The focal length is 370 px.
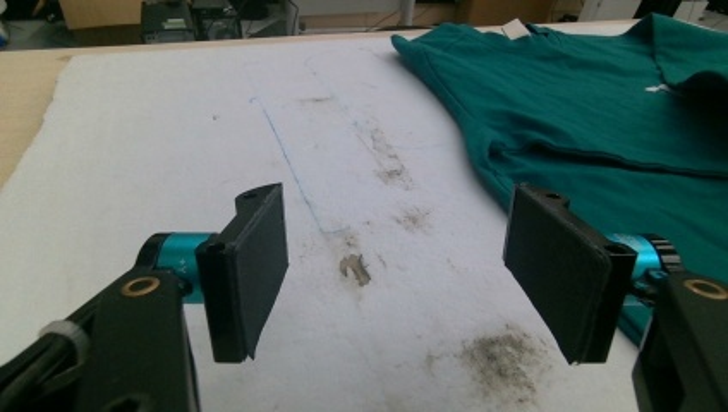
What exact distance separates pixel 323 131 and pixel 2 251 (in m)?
0.165

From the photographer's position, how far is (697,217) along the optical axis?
0.196 metres

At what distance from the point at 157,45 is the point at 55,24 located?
2235 millimetres

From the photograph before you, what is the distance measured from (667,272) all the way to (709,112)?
0.318 meters

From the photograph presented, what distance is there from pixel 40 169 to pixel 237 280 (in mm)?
191

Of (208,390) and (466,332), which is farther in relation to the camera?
(466,332)

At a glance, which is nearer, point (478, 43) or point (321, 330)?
point (321, 330)

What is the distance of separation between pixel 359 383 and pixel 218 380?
45 mm

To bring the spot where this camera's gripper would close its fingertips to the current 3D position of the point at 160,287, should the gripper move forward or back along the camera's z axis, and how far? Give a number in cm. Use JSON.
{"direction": "back", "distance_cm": 4.4}

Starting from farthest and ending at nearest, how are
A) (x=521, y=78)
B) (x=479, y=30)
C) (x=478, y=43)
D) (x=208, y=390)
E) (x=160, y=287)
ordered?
(x=479, y=30) → (x=478, y=43) → (x=521, y=78) → (x=208, y=390) → (x=160, y=287)

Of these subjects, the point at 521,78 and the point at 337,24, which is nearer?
the point at 521,78

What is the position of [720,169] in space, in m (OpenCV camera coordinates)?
(0.222, -0.023, 0.231)

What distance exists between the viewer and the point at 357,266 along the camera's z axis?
0.158 m

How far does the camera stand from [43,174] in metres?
0.190

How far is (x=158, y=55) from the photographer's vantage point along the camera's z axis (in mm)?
314

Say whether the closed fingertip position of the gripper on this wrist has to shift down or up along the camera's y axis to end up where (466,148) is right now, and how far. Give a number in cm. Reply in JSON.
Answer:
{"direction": "up", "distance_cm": 3.7}

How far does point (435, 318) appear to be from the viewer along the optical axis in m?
0.142

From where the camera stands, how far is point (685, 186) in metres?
0.215

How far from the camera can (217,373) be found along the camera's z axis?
121mm

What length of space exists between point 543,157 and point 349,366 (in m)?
0.171

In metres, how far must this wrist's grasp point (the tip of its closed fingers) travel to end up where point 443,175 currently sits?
0.107

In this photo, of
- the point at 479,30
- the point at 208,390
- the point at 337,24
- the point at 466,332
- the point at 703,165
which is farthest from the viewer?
the point at 337,24

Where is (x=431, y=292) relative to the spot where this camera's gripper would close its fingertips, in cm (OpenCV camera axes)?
(1.7, 3.3, 3.9)

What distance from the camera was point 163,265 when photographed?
0.259ft

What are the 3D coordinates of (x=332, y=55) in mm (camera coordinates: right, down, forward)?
(-29, -138, 343)

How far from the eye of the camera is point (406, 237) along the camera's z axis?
0.173 metres

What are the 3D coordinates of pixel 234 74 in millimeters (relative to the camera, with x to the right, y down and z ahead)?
(-103, -104, 295)
